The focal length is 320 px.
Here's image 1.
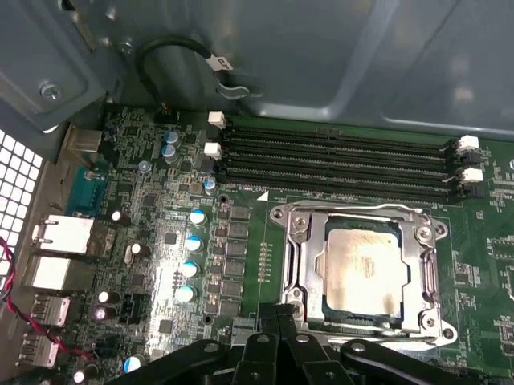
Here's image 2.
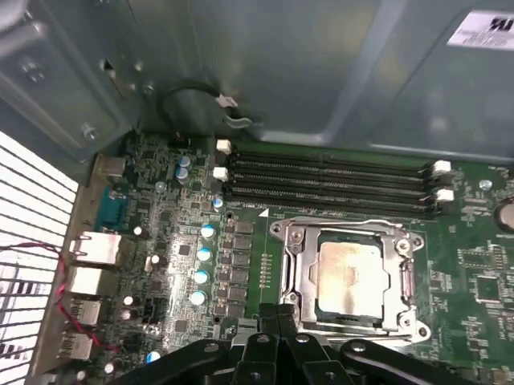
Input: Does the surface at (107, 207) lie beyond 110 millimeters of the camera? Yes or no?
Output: yes
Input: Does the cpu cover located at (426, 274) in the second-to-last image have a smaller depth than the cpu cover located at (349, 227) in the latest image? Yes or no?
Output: yes
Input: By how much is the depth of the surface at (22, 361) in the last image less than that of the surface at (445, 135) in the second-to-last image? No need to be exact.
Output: 53 millimeters
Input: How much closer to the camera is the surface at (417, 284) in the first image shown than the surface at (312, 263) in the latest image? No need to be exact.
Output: 32 millimeters
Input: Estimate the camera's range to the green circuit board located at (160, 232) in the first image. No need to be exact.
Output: about 179 millimeters
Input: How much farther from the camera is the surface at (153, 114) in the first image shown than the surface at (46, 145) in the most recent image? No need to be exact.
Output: 53 millimeters
